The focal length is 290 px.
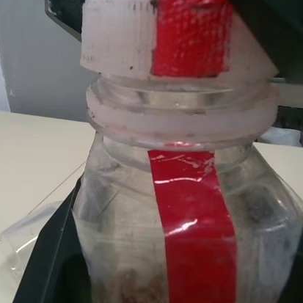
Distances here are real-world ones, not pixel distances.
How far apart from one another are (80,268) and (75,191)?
19 millimetres

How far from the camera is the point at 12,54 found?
2.455 ft

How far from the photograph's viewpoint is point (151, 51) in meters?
0.061

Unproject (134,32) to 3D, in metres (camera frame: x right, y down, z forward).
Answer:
(-0.004, -0.025, 0.060)

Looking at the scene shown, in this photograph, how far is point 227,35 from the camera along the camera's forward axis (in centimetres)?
6.1

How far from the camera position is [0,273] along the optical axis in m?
0.285

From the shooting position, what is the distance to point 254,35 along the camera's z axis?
0.062 meters

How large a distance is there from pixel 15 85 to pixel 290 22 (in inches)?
33.63

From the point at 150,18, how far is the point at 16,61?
2.674ft

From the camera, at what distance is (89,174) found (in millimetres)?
68

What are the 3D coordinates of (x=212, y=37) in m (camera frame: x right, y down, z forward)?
(0.013, -0.024, 0.061)

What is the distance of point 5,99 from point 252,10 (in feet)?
2.883

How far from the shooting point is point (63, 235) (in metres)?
0.064

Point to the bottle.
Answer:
[186,259]
